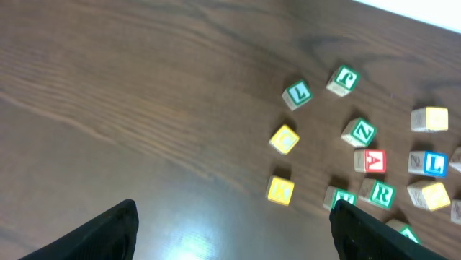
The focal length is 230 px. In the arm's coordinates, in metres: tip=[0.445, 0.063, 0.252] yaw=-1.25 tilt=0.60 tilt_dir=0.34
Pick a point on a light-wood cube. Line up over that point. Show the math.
Light-wood cube: at (429, 197)
Going straight down, the gripper lands at: (232, 177)
Gap right in the picture ~ 0.267 m
Gap up in the picture ~ -0.022 m
Picture right, in the arm's axes = (cos(yaw), sin(yaw)) = (cos(-1.25), sin(-1.25)) = (0.315, -0.949)
Picture up, in the arm's axes = (-sin(yaw), cos(yaw)) = (0.949, 0.315)
Move = gap right * picture right + gap up * picture up = 0.267 * (0.315, -0.949) + (-0.022) * (0.949, 0.315) = (0.063, -0.260) m
Target = tip + move = (0.445, 0.063) + (0.063, -0.260) = (0.508, -0.197) m
Distance to move = sqrt(0.063**2 + (-0.260)**2) = 0.268 m
Lined up already (within 0.02 m)? 0.268 >= 0.02, so no
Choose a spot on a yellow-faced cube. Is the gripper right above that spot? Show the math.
Yellow-faced cube: at (284, 140)
Going straight down, the gripper lands at: (232, 177)
Gap right in the picture ~ 0.071 m
Gap up in the picture ~ 0.053 m
Picture right, in the arm's axes = (cos(yaw), sin(yaw)) = (cos(-1.25), sin(-1.25)) = (0.315, -0.949)
Picture up, in the arm's axes = (-sin(yaw), cos(yaw)) = (0.949, 0.315)
Move = gap right * picture right + gap up * picture up = 0.071 * (0.315, -0.949) + 0.053 * (0.949, 0.315) = (0.073, -0.051) m
Target = tip + move = (0.445, 0.063) + (0.073, -0.051) = (0.518, 0.012) m
Distance to move = sqrt(0.073**2 + (-0.051)**2) = 0.089 m
Lined up (within 0.02 m)? 0.089 >= 0.02, so no
